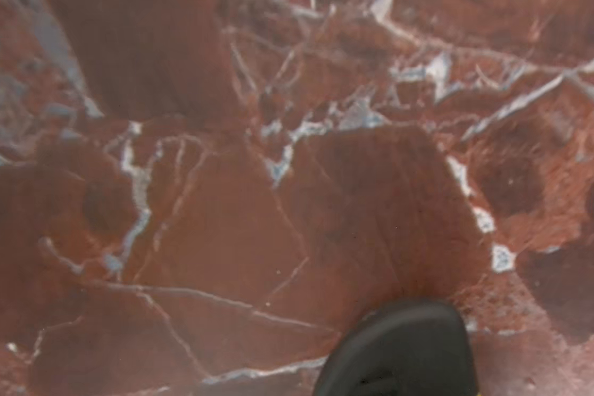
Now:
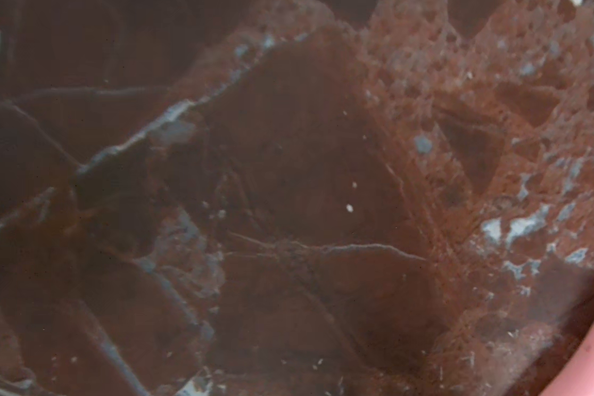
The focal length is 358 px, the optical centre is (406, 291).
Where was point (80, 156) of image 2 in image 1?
[211, 367]
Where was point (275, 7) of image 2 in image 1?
[489, 296]
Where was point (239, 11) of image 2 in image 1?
[447, 287]
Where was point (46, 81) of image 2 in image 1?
[193, 281]
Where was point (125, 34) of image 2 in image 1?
[306, 267]
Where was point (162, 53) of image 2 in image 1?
[343, 299]
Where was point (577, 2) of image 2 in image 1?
out of view
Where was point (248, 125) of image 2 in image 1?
out of view
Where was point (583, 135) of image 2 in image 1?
out of view
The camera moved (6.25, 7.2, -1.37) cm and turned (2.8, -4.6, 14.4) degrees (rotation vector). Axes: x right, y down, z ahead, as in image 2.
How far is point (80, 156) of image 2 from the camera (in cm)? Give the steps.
Same point in image 1: (211, 367)
Lens distortion: small, but non-square pixels can throw off triangulation
Depth by eye ≈ 10.8 cm
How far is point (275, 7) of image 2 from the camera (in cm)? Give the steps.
Same point in image 1: (489, 296)
Lens distortion: small, but non-square pixels can throw off triangulation
Depth by eye ≈ 9.7 cm
